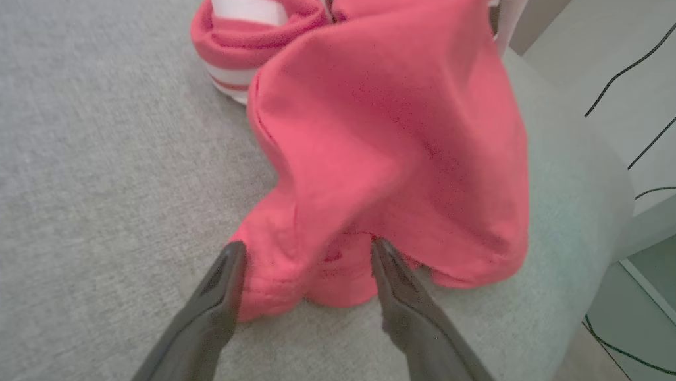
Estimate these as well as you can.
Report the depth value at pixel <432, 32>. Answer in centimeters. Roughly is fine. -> 10 centimeters.
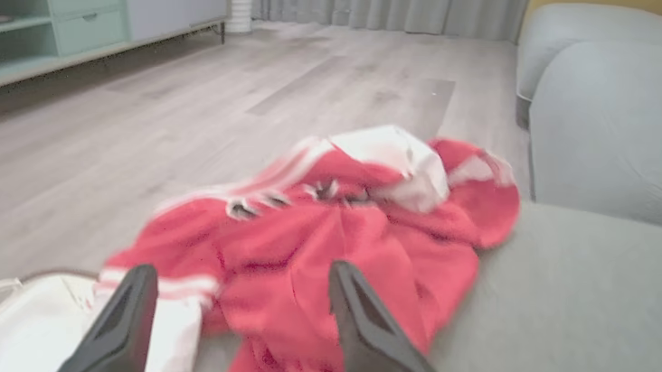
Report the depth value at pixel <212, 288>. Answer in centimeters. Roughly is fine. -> 27 centimeters.
